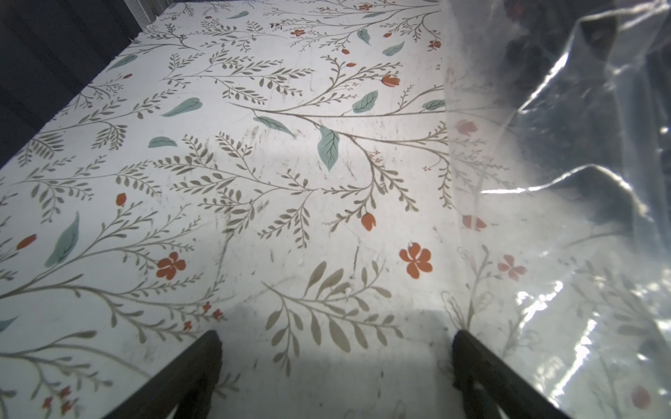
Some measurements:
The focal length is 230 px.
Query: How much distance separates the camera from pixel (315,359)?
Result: 9.9 cm
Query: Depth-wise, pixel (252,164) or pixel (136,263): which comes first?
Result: pixel (136,263)
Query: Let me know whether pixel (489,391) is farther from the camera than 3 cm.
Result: yes
